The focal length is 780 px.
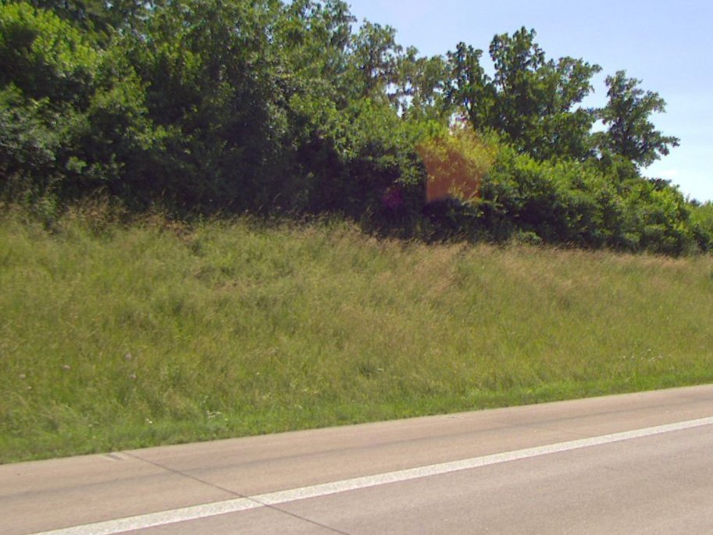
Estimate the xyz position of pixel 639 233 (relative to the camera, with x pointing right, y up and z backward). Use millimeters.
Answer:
(11864, 1348, -32218)

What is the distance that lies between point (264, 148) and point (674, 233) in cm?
2142

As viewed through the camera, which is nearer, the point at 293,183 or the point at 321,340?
the point at 321,340

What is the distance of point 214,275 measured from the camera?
16978 mm

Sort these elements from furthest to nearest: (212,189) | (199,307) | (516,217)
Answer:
(516,217) > (212,189) > (199,307)

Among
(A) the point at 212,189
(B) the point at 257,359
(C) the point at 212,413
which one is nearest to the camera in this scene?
(C) the point at 212,413

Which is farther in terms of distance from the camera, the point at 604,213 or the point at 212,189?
the point at 604,213

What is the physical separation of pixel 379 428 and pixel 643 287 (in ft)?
66.6

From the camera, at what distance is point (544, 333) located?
20.4 m

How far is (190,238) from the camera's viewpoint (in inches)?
720

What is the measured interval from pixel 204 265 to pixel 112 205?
2.77 metres

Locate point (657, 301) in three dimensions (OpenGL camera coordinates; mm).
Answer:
(10525, -1123, -26744)

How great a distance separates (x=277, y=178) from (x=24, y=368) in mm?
12492

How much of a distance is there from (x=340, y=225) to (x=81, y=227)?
7.34 m

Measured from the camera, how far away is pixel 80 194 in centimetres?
1786

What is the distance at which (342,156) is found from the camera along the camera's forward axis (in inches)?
919

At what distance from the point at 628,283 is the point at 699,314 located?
2650 mm

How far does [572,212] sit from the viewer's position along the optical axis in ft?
101

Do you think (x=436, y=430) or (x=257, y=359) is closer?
(x=436, y=430)

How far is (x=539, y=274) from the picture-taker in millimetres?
24227

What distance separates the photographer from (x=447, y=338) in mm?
17549

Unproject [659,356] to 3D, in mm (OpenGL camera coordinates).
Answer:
(8271, -2331, -20843)

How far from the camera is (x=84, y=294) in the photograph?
13.9 metres
